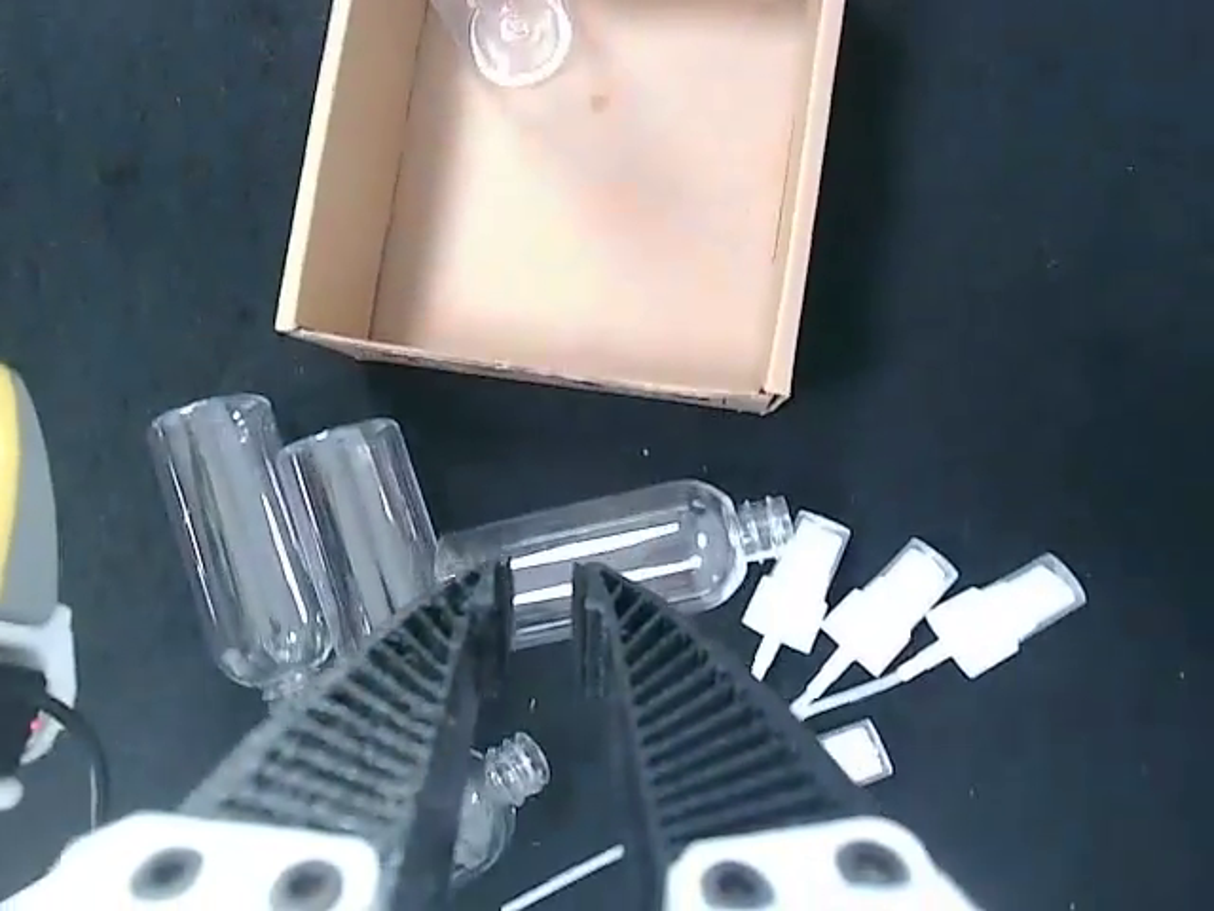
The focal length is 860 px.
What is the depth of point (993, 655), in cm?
27.4
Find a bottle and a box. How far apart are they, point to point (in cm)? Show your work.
Bottle: at (676, 536), depth ≈ 27.7 cm
Box: at (600, 226), depth ≈ 30.0 cm
Offset in the image plane ≈ 10.8 cm
Depth offset = 30.0 - 27.7 = 2.3 cm
Distance = √(offset in the image plane² + depth offset²) = √(10.8² + 2.3²) = 11.0 cm
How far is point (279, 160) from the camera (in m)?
0.33
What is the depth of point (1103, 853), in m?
0.27
